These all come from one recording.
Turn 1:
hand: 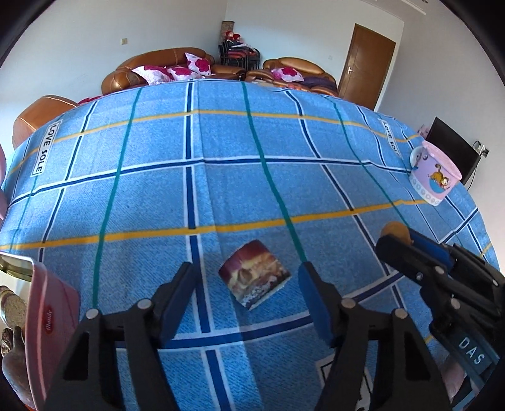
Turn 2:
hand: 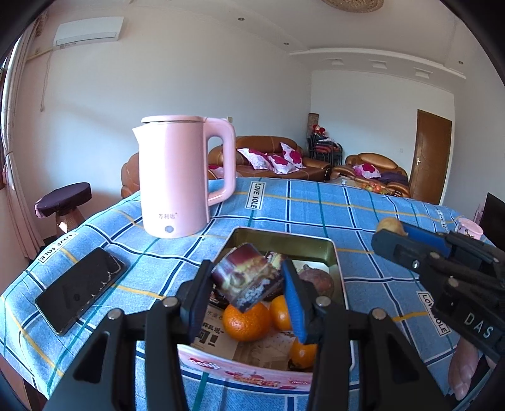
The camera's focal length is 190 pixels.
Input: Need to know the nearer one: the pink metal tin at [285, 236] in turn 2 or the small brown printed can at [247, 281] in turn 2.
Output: The small brown printed can is closer to the camera.
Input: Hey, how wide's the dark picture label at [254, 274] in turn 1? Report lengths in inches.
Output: Roughly 1.3 inches.
